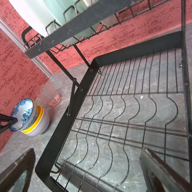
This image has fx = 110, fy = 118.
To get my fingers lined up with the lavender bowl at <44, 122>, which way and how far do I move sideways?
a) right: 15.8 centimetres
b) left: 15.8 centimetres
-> b)
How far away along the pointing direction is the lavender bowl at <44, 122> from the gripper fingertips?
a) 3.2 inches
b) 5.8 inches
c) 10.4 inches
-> c)
